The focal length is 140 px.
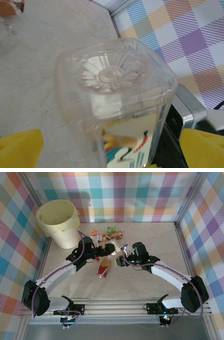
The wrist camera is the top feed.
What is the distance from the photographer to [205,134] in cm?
8.0

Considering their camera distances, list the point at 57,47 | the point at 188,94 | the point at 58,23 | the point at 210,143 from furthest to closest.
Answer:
the point at 58,23 > the point at 57,47 > the point at 188,94 > the point at 210,143

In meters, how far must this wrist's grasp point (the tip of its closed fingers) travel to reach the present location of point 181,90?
0.085

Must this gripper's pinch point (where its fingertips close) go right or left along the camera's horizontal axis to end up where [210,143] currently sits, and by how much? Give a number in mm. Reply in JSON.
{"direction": "right", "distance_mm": 50}

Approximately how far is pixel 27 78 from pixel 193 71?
638 millimetres

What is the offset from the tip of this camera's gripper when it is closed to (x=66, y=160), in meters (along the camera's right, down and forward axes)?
(-0.099, 0.136, 0.214)

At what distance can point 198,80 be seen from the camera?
1.978 ft

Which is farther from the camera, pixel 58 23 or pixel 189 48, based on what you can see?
pixel 189 48

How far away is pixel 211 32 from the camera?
55.7cm

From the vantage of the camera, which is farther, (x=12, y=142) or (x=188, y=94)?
(x=188, y=94)

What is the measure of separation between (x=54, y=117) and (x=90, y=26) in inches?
15.47

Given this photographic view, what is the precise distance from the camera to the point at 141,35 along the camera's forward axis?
0.720 m

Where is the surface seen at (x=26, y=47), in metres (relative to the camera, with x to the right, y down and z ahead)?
(-0.196, -0.086, 0.318)

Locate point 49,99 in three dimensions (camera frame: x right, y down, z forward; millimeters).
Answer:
(-143, 35, 323)

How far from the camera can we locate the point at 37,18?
36.8 cm

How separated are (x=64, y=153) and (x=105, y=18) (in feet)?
2.004

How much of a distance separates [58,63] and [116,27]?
0.528 metres

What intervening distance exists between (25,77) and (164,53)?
1.974 feet

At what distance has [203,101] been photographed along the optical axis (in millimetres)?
604

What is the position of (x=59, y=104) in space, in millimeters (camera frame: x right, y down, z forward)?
(-124, 49, 334)

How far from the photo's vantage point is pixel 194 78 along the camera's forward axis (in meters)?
0.612

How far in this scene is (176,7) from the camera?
2.017 ft

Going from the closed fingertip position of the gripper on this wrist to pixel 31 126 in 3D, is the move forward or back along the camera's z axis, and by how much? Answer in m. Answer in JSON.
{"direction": "forward", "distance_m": 0.182}

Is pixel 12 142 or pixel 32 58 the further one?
pixel 32 58

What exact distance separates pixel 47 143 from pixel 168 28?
2.191ft

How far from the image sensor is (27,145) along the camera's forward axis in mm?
77

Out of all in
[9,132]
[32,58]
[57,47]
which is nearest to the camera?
[9,132]
